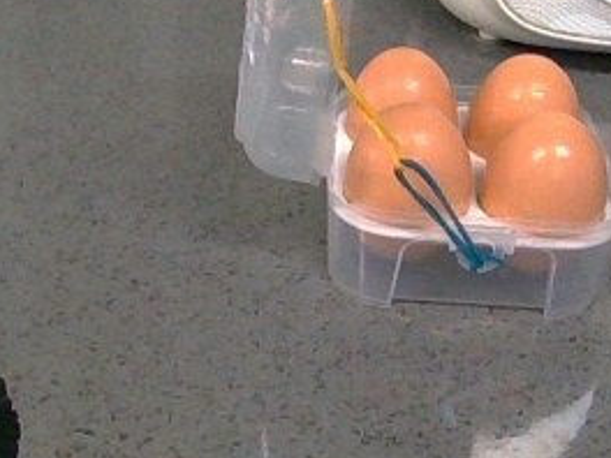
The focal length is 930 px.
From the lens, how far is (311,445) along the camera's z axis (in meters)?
0.266

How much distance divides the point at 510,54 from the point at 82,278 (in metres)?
0.300

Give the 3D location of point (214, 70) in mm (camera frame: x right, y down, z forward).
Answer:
(-49, -84, 492)

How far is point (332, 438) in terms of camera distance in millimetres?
269

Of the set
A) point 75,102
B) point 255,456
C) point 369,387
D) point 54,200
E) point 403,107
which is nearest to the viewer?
point 255,456

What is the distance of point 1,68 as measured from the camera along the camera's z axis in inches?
19.13

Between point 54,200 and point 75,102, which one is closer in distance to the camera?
point 54,200

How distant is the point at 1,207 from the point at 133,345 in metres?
0.105

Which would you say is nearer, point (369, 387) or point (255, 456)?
point (255, 456)

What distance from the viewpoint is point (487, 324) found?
0.317 meters

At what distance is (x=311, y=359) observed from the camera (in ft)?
0.975

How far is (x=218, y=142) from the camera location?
0.423 metres

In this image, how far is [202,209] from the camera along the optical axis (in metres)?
0.373

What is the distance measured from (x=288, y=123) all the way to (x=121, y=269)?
8.6 cm

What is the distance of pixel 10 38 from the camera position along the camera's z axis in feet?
1.711

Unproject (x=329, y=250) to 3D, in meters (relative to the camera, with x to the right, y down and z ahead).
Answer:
(0.009, 0.008, 0.330)

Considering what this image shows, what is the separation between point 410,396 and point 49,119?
0.238 metres

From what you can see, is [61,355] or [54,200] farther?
[54,200]

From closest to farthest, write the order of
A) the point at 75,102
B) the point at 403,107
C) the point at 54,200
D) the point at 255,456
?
1. the point at 255,456
2. the point at 403,107
3. the point at 54,200
4. the point at 75,102

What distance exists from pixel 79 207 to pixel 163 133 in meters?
0.073

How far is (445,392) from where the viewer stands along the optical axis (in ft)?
0.942

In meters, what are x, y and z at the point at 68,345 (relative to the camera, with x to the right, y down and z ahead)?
(-0.076, 0.037, 0.297)

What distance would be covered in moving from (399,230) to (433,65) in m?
0.077
